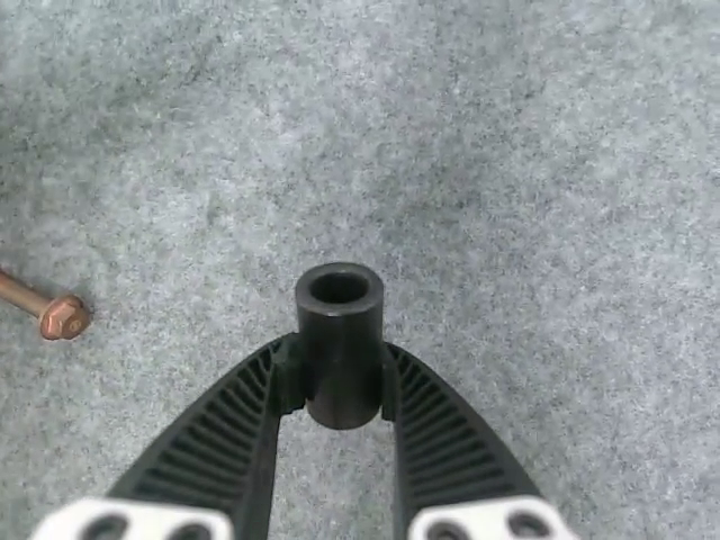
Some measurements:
Say the depth of the black sleeve at (339, 338). [mm]
Roughly 111 mm

Let me know the depth of the point at (680, 240). [mm]
Roughly 207 mm

Which of the point at (169, 163) or the point at (681, 453) is the shorter distance from the camera?
The point at (681, 453)

Please report the distance between the lens and the point at (217, 28). [mm]
Roughly 241 mm

From where this photo was taken, how far away is the point at (150, 396)? [mm]
Roughly 220 mm

